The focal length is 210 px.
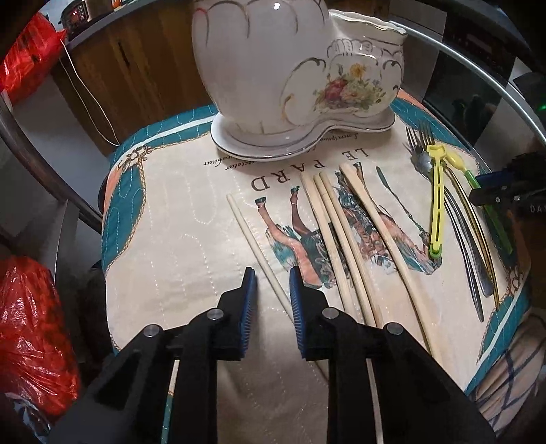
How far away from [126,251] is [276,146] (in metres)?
0.144

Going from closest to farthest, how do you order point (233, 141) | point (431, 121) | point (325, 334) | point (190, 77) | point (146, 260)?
point (325, 334) → point (146, 260) → point (233, 141) → point (431, 121) → point (190, 77)

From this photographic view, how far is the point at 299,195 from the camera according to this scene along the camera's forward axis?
0.154 meters

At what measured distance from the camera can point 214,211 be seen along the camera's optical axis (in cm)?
15.0

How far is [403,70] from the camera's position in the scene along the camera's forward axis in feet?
0.364

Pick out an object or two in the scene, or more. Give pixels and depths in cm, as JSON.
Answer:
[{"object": "lone chopstick", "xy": [252, 240], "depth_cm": 13.9}, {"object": "ceramic holder", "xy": [293, 75], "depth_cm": 9.5}]

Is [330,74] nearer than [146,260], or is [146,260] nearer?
[330,74]

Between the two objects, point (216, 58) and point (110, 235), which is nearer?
point (216, 58)

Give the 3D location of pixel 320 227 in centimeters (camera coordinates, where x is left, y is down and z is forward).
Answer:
(-3.4, 0.3, 13.9)

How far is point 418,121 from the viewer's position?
7.78 inches

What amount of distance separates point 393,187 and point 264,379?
0.171m

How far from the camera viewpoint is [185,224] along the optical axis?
14.6cm

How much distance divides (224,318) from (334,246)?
0.278ft

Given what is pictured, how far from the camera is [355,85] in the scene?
4.77 inches

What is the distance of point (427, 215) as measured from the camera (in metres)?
0.139

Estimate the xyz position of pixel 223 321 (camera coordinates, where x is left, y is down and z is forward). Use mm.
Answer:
(18, 38, 74)

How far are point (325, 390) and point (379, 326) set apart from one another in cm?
5.0

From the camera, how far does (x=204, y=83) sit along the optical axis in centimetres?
11.5
